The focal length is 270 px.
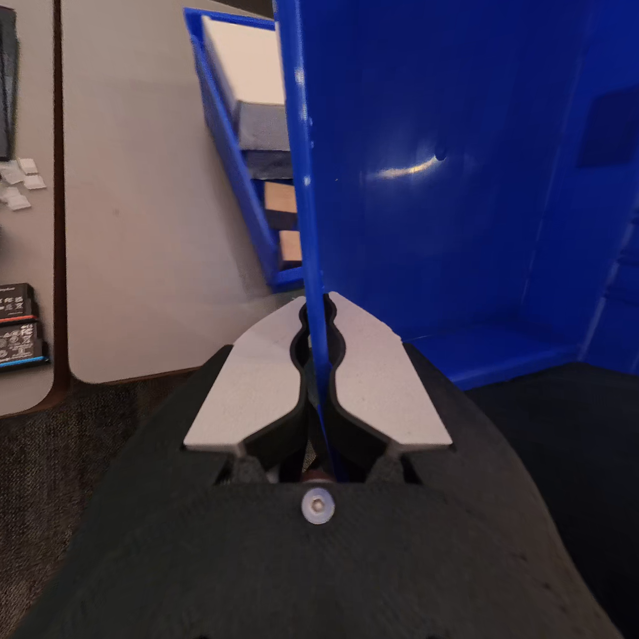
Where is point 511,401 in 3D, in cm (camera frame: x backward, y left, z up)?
(-18.9, -13.5, -5.8)

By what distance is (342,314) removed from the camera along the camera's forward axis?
109 millimetres

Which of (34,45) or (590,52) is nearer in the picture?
(590,52)

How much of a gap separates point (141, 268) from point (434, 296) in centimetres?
29.8

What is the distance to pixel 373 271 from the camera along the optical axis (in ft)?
0.592

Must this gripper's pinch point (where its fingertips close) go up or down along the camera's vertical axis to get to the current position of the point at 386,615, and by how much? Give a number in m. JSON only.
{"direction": "down", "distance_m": 0.052}

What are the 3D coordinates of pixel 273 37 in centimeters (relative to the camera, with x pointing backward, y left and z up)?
(-30.6, 5.2, 32.3)

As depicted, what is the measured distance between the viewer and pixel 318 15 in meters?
0.127

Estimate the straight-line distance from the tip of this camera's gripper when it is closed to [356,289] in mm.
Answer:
48

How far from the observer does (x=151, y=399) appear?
0.878 metres

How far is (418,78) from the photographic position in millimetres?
147

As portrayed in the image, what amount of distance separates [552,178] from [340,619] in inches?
10.17

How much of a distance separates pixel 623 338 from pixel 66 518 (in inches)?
46.36

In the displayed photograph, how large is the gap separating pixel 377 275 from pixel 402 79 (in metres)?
0.106

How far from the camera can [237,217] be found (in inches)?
13.68

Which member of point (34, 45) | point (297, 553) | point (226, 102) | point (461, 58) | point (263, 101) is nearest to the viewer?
point (297, 553)

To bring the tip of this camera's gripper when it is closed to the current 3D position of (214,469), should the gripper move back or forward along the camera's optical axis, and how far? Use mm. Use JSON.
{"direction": "back", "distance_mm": 84}

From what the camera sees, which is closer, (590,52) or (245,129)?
(590,52)

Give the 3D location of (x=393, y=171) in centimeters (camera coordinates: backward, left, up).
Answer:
(-16.1, -4.5, 8.9)

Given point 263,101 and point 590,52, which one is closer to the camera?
point 590,52

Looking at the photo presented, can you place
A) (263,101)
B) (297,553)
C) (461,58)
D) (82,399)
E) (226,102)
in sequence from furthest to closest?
(82,399) > (226,102) > (263,101) > (461,58) > (297,553)

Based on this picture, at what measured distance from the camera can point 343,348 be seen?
0.092m

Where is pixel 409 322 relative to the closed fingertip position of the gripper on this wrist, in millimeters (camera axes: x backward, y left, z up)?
(-59, -67, -13)

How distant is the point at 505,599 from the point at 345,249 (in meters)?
0.157

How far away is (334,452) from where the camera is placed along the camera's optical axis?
0.109 meters

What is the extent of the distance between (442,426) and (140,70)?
1.749 feet

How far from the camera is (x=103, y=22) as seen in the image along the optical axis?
0.357 metres
